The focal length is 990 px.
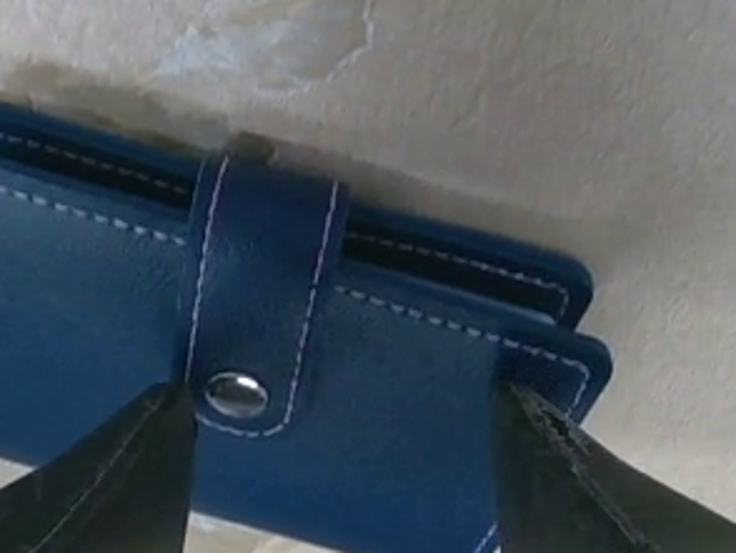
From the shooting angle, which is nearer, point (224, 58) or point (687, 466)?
point (224, 58)

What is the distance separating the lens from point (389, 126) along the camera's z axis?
0.143 m

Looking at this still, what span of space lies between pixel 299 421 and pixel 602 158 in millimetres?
61

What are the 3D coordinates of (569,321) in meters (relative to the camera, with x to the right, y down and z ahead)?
(0.032, 0.007, 0.158)

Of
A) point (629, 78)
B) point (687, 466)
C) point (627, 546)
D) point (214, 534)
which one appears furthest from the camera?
point (214, 534)

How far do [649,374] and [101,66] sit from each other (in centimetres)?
10.2

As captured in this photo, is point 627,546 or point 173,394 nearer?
point 627,546

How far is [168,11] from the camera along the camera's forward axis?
135 millimetres

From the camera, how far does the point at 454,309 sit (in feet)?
0.469

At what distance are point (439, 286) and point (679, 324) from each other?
43 millimetres

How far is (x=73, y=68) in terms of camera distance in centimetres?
14.3

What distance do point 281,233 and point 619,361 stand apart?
66 mm

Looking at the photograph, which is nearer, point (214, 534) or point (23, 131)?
point (23, 131)

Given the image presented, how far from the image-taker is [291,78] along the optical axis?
0.140m

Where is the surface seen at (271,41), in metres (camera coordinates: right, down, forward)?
(-0.013, -0.032, 0.136)

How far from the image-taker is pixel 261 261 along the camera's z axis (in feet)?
0.450

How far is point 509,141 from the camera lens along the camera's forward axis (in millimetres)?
142

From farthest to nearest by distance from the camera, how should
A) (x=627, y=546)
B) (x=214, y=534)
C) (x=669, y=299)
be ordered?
(x=214, y=534)
(x=669, y=299)
(x=627, y=546)

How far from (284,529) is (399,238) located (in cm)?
6.4

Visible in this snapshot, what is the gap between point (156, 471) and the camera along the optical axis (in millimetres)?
120

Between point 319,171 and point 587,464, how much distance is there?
6.4 cm

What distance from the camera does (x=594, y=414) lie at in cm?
17.7

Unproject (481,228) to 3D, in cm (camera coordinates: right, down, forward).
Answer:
(1.7, -0.7, 15.3)
